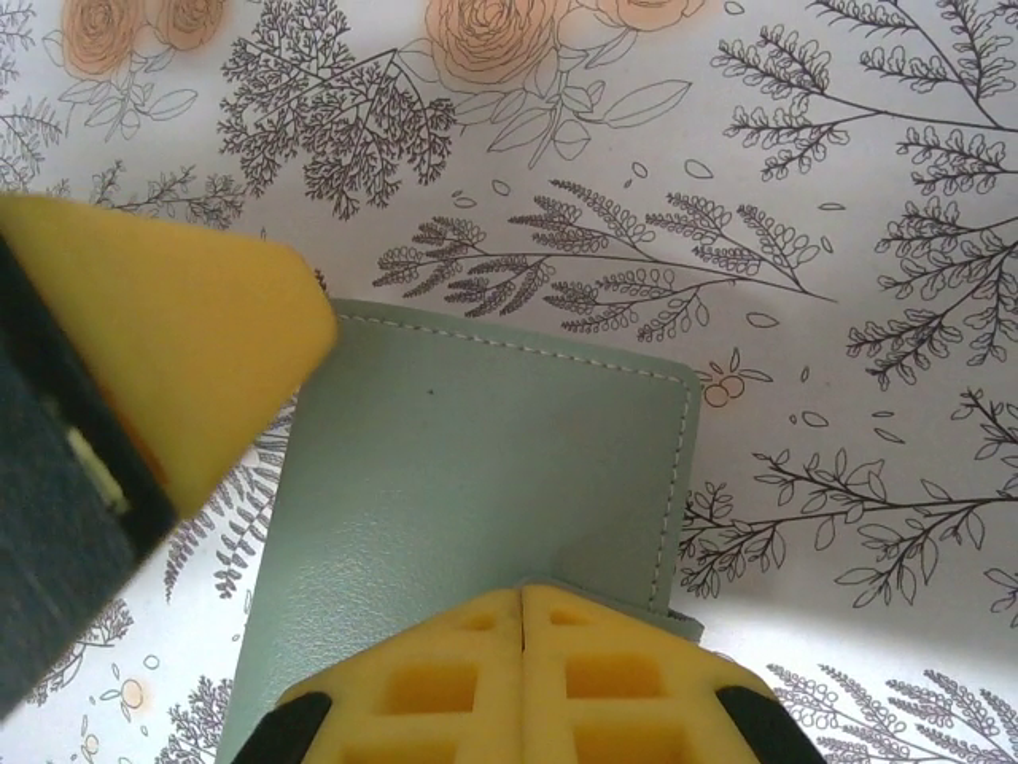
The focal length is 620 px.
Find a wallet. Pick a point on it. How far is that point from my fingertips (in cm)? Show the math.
Where the fingertips would meet: pixel (521, 618), depth ≈ 9.3 cm
Wallet: pixel (471, 457), depth ≈ 10.8 cm
Forward = object depth - fingertip depth = 10.8 - 9.3 = 1.5 cm
Right of the fingertips ≈ -0.8 cm
Down from the fingertips ≈ -2.2 cm
Distance = √(forward² + right² + down²) = √(1.5² + (-0.8)² + (-2.2)²) = 2.8 cm
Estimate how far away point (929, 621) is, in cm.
12.1
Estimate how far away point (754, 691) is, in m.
0.062
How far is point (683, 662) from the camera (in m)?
0.068
